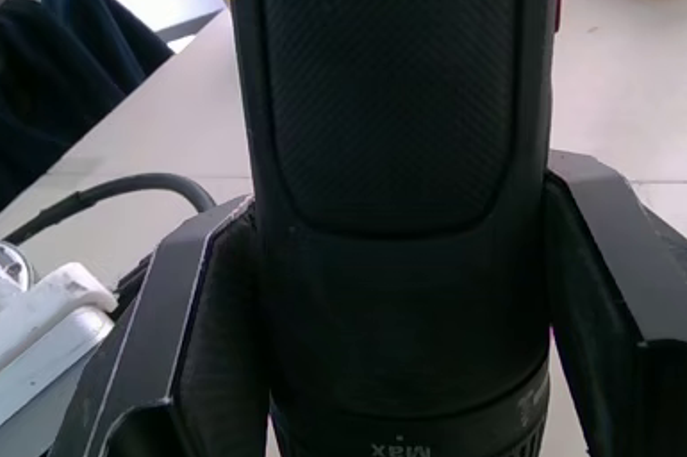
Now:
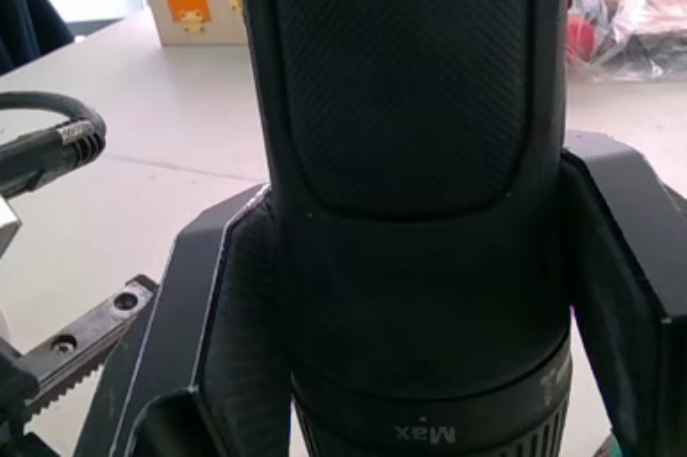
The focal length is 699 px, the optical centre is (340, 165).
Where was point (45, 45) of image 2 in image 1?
[147, 66]
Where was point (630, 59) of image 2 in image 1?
out of view
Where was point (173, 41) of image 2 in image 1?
hidden
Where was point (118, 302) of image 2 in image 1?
hidden
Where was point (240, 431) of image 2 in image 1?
on the gripper
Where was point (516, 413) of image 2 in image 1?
on the gripper
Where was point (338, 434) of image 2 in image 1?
on the gripper
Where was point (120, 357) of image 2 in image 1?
on the gripper
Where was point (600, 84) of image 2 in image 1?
out of view
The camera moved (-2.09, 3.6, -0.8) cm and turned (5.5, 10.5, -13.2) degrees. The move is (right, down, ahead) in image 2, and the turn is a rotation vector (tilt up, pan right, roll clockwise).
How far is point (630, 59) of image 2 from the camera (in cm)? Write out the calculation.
Match in image 1: out of view, so can't triangulate
Estimated depth ≈ 49.1 cm
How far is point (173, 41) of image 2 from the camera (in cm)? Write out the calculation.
Match in image 1: hidden, so can't triangulate
Estimated depth ≈ 74.0 cm
